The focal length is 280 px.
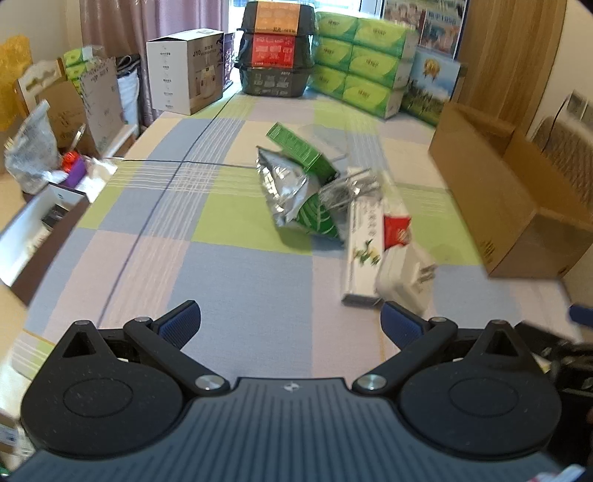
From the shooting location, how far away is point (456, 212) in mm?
408

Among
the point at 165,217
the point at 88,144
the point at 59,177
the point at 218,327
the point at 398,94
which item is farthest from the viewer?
the point at 88,144

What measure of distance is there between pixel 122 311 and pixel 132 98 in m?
1.47

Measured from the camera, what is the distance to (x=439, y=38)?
1.657 feet

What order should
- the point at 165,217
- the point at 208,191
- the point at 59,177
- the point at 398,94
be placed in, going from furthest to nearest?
the point at 59,177 → the point at 398,94 → the point at 208,191 → the point at 165,217

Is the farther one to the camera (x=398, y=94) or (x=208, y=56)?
(x=398, y=94)

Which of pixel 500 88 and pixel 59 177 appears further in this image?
pixel 59 177

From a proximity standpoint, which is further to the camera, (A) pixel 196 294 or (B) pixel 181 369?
(A) pixel 196 294

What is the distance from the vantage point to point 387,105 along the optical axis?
0.59 metres

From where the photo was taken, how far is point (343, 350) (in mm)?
240

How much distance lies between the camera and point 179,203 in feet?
1.19

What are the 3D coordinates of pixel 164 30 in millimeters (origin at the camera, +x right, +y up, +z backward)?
(-716, 1157, -1117)

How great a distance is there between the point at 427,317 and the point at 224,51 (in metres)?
0.70

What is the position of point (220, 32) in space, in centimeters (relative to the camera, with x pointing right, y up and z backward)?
(-16.3, 46.7, -49.4)

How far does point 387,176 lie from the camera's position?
415 mm

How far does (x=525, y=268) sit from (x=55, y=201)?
45.53 inches

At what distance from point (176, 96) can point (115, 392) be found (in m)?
0.63

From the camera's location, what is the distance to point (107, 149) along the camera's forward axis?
3.376 ft

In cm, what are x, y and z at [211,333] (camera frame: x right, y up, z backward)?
(-7.5, -9.2, -24.1)

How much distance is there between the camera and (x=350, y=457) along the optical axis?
3.8cm

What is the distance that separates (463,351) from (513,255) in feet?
0.98

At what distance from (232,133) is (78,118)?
0.85m

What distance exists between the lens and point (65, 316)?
0.22m
